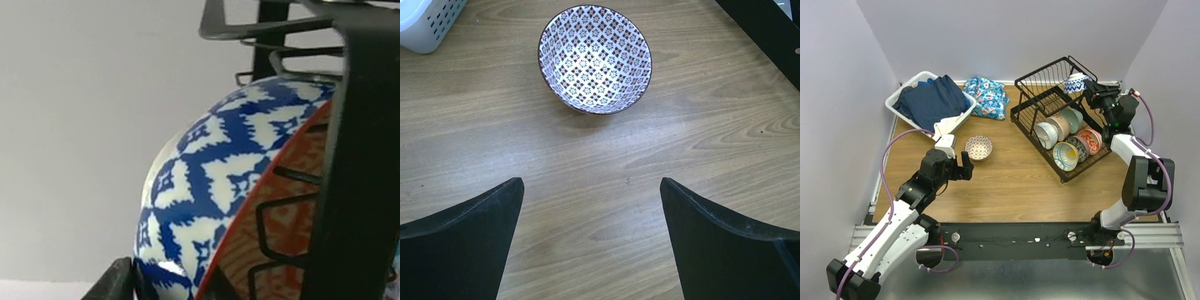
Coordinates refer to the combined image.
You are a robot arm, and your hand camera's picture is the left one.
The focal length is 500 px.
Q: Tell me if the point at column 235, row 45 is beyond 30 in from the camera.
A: no
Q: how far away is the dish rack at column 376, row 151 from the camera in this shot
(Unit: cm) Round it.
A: about 11 cm
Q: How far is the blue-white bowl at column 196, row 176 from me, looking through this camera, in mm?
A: about 121 mm
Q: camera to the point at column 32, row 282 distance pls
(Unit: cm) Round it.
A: about 100 cm
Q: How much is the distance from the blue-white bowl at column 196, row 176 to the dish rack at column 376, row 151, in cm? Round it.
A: about 4 cm
